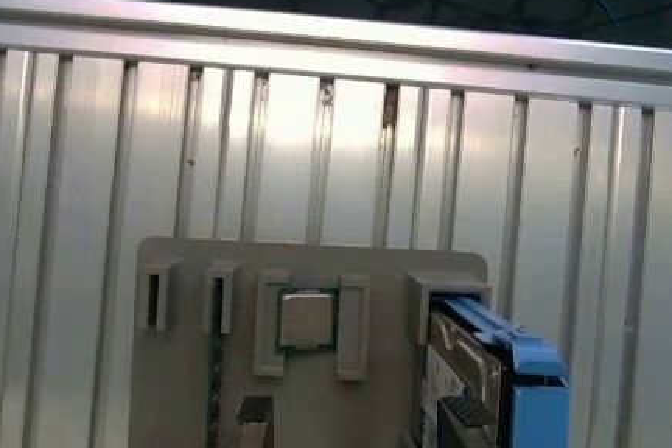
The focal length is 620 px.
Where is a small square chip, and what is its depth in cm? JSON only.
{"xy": [305, 321], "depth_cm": 35.4}
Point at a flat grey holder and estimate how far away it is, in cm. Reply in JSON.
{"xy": [179, 423], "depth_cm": 36.0}
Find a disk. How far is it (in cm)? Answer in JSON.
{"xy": [479, 369], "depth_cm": 24.2}
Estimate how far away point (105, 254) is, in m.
0.371
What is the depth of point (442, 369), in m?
0.297
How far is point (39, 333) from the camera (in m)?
0.369
